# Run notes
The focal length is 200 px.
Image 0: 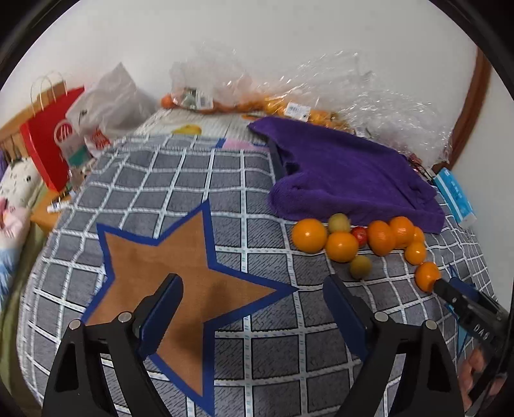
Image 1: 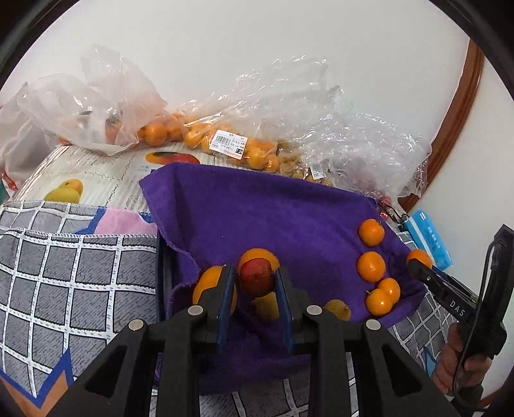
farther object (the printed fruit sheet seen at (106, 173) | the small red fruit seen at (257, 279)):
printed fruit sheet
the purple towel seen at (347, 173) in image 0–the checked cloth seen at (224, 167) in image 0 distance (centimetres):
19.7
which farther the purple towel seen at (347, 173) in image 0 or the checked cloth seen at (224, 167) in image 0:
purple towel
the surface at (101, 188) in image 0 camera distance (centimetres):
19.3
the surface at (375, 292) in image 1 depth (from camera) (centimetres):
18.0
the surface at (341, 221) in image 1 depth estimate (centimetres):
28.4
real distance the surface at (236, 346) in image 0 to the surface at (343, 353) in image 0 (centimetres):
8.9
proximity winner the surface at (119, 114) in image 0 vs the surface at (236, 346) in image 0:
surface at (236, 346) in image 0
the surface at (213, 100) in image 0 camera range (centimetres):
33.1
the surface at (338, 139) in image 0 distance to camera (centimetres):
34.2
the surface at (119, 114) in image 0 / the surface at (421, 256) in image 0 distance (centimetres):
65.2
